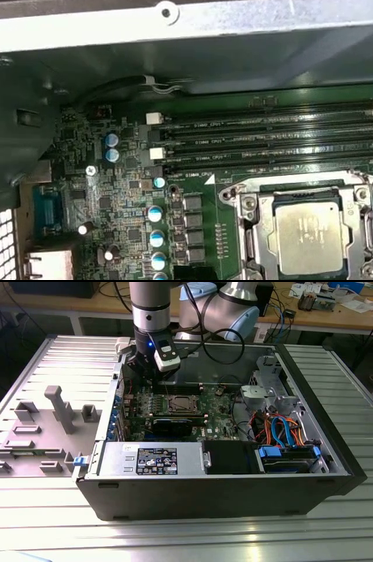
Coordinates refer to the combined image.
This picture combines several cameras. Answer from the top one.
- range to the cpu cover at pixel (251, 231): 21.4 cm.
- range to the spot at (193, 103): 21.8 cm.
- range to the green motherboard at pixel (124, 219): 21.5 cm.
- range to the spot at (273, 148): 21.9 cm.
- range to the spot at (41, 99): 14.7 cm.
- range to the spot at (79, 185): 21.4 cm.
